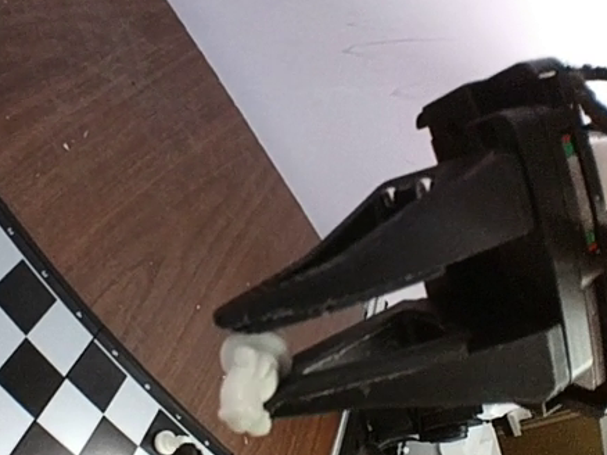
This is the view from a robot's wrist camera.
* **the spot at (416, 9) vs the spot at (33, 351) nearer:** the spot at (33, 351)
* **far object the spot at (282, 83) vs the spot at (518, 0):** the spot at (282, 83)
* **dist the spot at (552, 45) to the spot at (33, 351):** 56.6cm
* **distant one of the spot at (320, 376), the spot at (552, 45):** the spot at (552, 45)
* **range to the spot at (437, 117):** 14.6cm
